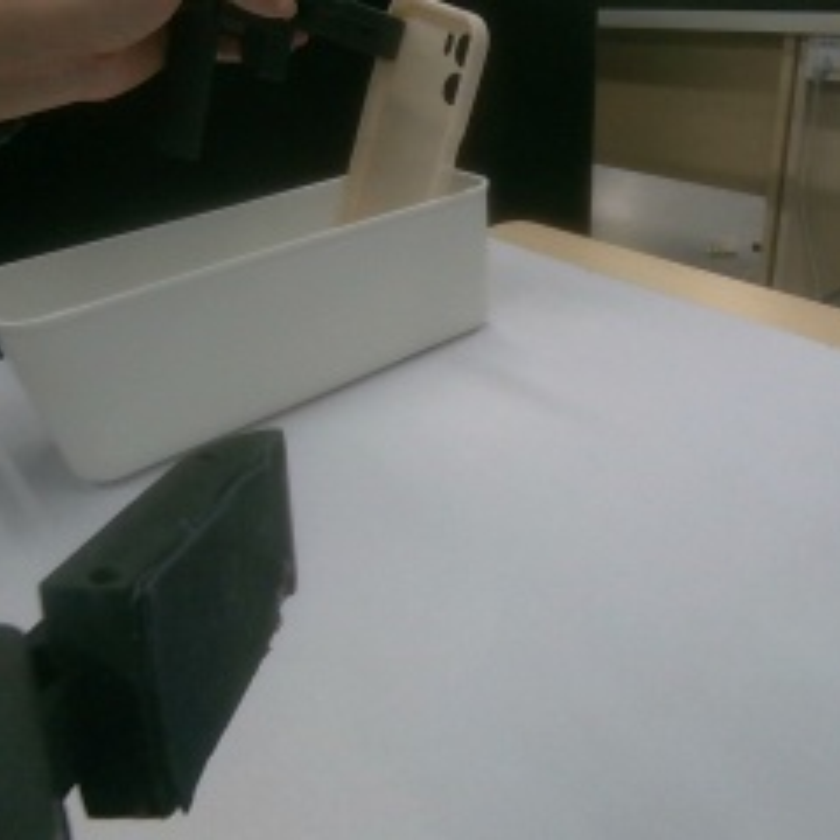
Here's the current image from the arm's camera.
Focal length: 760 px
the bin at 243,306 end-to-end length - 10.0 inches.
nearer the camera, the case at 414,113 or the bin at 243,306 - The bin.
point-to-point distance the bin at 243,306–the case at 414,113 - 6.6 inches.
